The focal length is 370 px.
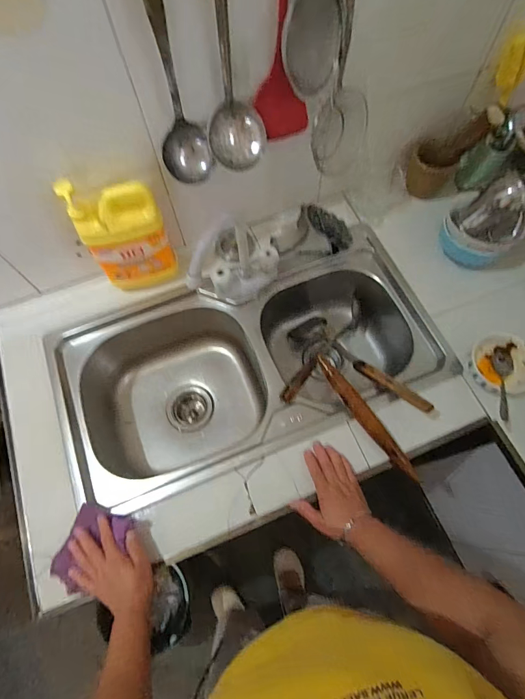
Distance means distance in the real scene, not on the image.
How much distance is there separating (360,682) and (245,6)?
75.0 cm

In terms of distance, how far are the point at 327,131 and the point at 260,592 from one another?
4.343 ft

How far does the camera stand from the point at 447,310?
846 mm

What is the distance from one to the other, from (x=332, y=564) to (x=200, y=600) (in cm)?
44.6

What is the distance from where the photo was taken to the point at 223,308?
0.792m

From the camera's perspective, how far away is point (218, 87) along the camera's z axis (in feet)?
1.843

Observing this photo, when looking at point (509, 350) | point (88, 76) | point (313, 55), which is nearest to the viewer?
point (88, 76)

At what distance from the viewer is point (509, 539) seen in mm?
826

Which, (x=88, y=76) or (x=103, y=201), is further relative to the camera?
(x=103, y=201)

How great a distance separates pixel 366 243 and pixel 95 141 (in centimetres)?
54.5

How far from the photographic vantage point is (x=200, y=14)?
491 millimetres

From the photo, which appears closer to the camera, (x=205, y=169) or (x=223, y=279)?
(x=205, y=169)

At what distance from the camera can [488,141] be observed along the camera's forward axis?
79.7 cm

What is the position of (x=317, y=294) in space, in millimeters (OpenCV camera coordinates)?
(136, -132, 921)

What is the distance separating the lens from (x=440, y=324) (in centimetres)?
85.3

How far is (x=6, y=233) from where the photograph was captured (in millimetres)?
664

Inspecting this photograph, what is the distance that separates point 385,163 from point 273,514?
708mm

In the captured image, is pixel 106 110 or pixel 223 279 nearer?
pixel 106 110

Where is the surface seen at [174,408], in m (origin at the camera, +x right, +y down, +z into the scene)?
(-0.211, 0.143, 0.866)

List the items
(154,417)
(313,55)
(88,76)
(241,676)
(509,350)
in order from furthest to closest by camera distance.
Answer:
(154,417)
(509,350)
(313,55)
(88,76)
(241,676)

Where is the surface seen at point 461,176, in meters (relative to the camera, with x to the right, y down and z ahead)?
(0.445, -0.384, 0.847)

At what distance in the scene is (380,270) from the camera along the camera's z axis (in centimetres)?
79.0

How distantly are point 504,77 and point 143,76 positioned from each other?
690mm
